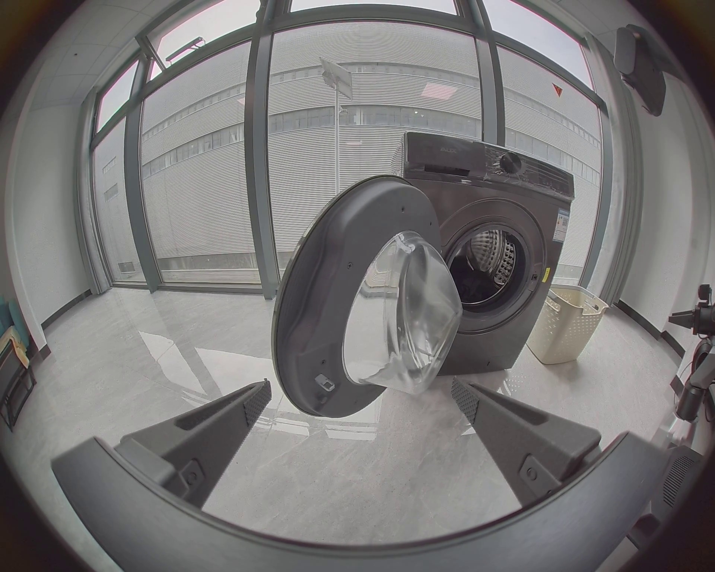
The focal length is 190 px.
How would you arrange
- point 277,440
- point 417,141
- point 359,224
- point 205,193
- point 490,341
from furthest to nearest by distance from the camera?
point 205,193, point 490,341, point 277,440, point 417,141, point 359,224

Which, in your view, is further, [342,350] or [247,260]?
[247,260]

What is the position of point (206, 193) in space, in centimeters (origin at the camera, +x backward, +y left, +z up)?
(-114.0, 113.1, 69.3)

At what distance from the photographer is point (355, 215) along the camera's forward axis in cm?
19.7

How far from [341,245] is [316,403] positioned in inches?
8.20

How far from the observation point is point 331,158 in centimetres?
105.7

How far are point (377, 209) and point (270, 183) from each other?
4.078 feet

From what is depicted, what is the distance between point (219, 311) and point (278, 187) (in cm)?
94.2

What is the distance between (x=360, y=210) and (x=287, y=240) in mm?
1230

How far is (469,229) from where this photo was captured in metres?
0.480

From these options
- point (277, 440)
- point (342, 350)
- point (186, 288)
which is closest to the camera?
point (342, 350)

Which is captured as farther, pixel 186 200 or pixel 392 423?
pixel 186 200

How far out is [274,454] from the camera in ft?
1.456

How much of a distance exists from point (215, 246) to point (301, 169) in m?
0.925

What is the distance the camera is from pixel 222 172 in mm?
1075

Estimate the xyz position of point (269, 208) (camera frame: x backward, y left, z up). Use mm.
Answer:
(-1189, 591, 517)

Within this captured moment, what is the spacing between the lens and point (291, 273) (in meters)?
0.182

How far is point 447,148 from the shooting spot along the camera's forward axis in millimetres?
388

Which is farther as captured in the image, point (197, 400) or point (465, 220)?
point (197, 400)

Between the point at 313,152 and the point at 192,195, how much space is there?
1035 millimetres

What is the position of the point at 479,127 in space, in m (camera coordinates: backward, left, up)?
(-0.892, -0.792, 1.015)

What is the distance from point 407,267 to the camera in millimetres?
259

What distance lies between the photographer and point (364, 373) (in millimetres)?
268
